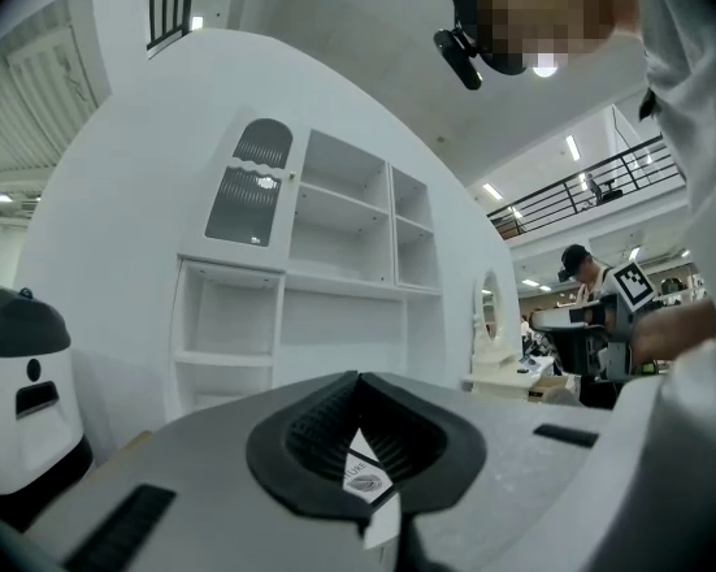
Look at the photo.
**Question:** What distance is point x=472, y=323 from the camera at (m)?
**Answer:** 1.382

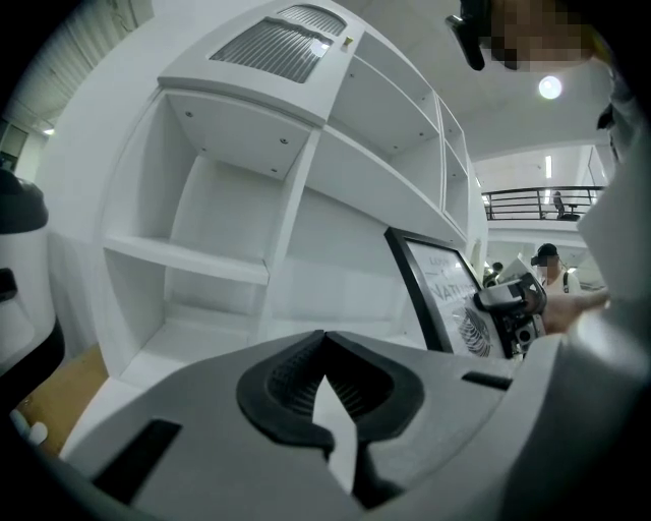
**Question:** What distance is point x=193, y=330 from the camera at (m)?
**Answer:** 0.285

